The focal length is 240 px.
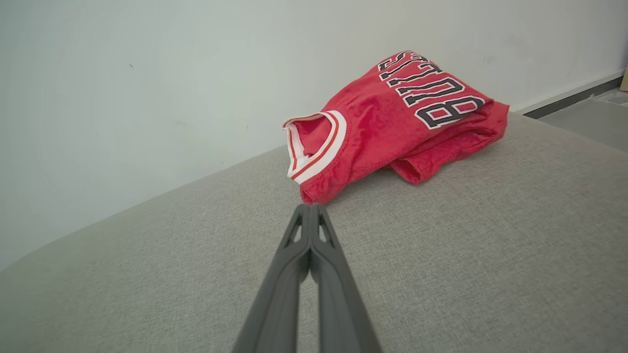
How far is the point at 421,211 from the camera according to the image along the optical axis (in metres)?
0.217

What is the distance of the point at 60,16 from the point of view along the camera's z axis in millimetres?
478

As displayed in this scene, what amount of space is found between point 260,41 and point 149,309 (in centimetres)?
58.4

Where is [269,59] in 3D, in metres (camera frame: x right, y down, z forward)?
(-0.114, -0.298, 0.605)

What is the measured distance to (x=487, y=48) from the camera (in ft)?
2.297

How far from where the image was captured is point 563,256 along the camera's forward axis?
0.158 meters

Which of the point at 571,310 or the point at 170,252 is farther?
the point at 170,252

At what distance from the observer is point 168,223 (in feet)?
1.069

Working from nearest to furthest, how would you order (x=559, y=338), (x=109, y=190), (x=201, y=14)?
(x=559, y=338) < (x=201, y=14) < (x=109, y=190)

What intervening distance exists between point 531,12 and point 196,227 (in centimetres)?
103.0

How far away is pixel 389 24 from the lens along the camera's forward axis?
61.6cm

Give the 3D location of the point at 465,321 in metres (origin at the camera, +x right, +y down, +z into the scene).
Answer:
(0.096, 0.092, 0.148)

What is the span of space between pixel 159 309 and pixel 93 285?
0.423 ft

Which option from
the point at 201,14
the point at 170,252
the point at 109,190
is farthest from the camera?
the point at 109,190

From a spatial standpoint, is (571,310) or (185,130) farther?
(185,130)

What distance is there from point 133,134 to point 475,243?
0.777 m

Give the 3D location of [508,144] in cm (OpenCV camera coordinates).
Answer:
(21.2, -3.6, 25.6)

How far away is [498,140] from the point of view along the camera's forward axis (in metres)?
0.265

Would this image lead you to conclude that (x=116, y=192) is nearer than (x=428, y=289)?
No

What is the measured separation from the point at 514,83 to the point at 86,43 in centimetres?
123.5

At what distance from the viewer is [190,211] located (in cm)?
33.5

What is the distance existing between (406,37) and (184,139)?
67.1 cm

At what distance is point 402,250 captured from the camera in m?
0.194
